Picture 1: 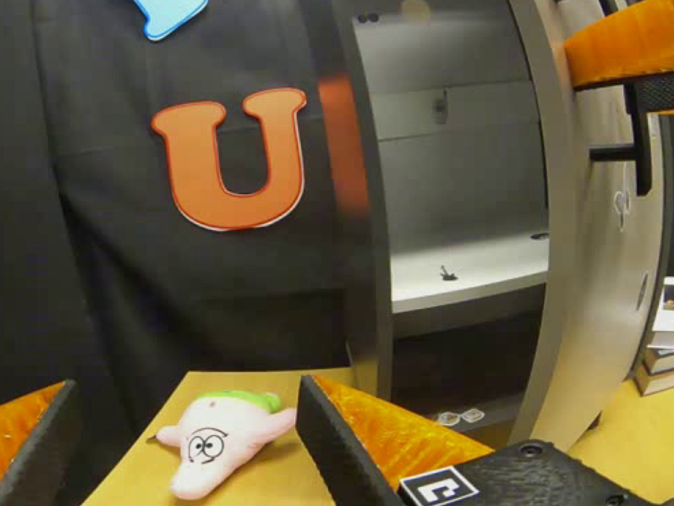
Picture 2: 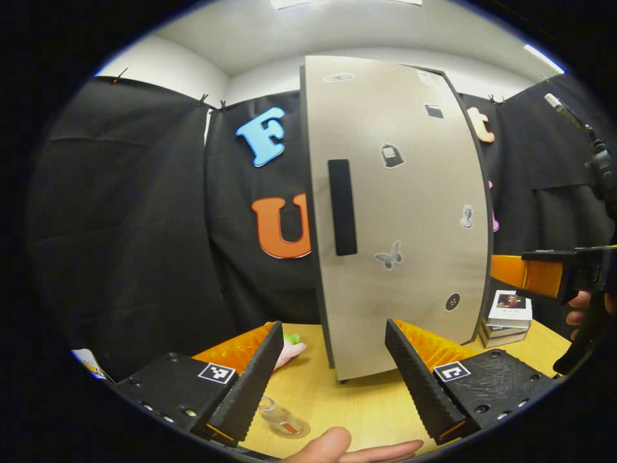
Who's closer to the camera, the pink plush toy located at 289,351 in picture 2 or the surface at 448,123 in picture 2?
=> The surface at 448,123 in picture 2 is nearer.
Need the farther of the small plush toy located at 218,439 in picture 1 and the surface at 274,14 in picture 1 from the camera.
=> The surface at 274,14 in picture 1 is deeper.
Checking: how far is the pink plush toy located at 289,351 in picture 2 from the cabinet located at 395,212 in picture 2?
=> Approximately 525 mm.
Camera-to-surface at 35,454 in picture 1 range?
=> Its depth is about 83 mm.
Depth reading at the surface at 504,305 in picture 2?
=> Depth: 327 mm.
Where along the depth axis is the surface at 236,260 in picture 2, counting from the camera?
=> Roughly 905 mm from the viewpoint.
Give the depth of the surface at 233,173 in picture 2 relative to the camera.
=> About 902 mm from the camera.
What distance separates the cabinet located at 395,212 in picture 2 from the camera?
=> Depth: 254 mm.
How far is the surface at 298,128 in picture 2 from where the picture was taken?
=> About 834 mm from the camera.
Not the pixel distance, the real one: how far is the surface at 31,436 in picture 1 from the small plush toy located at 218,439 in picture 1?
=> ~510 mm
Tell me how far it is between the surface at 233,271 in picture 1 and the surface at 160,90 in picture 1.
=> It's about 452 mm.
